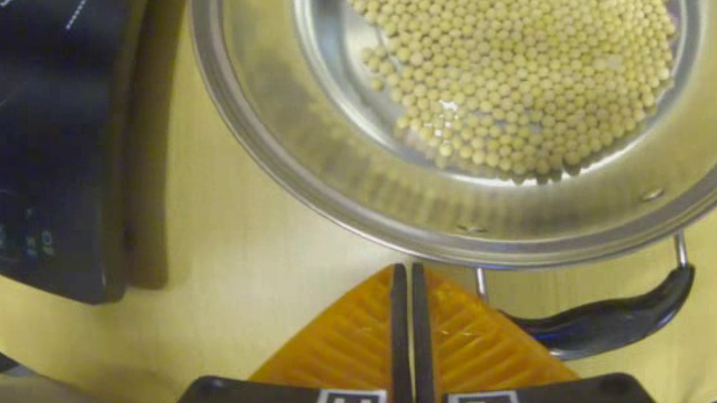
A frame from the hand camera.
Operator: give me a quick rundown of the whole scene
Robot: The wrist camera looks down at a light yellow tabletop with a shiny metal pan holding lots of small, round, pale yellow beans. A black device with markings sits on the left. The gripper's orange, ribbed fingers are at the bottom, near the pan's black handle.
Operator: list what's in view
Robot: A metal pan of small round beans, a black appliance, a pale yellow tabletop and the orange and black gripper jaws.
Operator: How far away does the yellow table at [224, 264] sit from the point where this was shot in millimetres? Roughly is fine. Just the number.
Robot: 215
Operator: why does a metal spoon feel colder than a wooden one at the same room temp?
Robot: Metal conducts heat away from your hand faster than wood does.
Operator: Can you tell how far the surface at [506, 351] is from the camera in millimetres? Roughly is fine. Just the number.
Robot: 97
Operator: Who's farther from the camera here, the surface at [510, 366] or the surface at [322, 16]?
Robot: surface at [322, 16]
Operator: Could you estimate how far the surface at [386, 319] is from the camera in millimetres? Roughly is fine. Just the number.
Robot: 116
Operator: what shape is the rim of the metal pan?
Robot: Round
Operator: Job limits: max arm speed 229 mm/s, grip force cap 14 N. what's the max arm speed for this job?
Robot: 229 mm/s
